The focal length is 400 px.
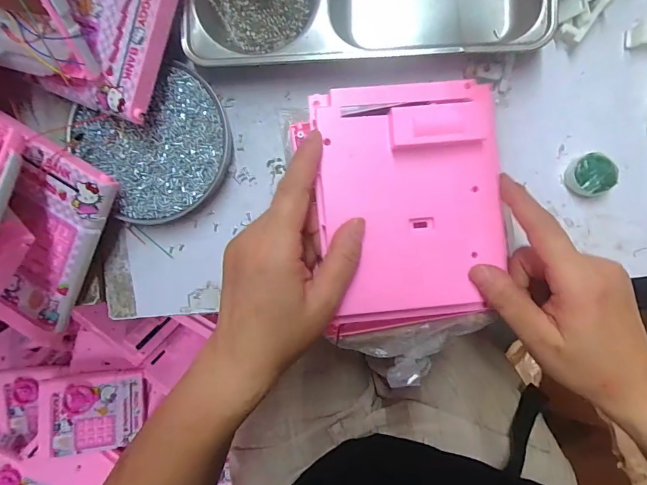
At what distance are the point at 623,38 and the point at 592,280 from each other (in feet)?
0.732

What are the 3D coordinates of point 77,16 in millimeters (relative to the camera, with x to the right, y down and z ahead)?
(-184, -170, 305)

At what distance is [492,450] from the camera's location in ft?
1.203

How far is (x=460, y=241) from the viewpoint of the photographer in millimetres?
266

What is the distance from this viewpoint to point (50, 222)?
31.8 cm

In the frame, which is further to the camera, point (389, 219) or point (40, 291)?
point (40, 291)

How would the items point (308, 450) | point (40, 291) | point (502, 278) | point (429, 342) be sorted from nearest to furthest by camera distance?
point (502, 278) → point (429, 342) → point (40, 291) → point (308, 450)

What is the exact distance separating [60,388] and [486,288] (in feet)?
2.420

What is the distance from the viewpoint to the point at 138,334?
2.335 ft

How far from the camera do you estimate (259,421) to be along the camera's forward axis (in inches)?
16.64

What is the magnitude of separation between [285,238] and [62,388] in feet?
2.207

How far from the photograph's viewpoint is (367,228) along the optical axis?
26.5 centimetres

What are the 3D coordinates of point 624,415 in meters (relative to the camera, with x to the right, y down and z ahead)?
(0.181, 0.104, 0.232)

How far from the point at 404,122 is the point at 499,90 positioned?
12.7 cm

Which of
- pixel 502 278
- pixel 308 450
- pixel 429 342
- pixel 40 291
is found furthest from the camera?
pixel 308 450

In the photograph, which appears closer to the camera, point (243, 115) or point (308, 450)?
point (243, 115)

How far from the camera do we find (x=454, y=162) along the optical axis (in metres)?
0.262

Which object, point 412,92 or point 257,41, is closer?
point 412,92

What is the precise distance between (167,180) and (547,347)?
1.009 ft

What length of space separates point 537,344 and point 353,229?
134mm

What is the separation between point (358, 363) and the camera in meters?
0.438

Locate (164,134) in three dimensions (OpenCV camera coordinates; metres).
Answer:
(-0.133, -0.091, 0.341)

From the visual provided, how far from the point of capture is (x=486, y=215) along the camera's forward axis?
26.5 centimetres
